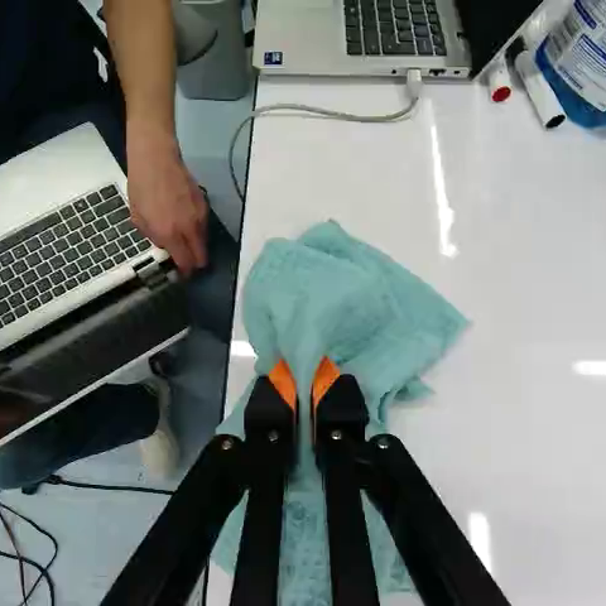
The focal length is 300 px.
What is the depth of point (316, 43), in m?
0.310
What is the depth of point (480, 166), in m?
0.278
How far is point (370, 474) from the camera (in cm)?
11.8
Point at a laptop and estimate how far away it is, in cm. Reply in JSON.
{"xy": [447, 38], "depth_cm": 31.0}
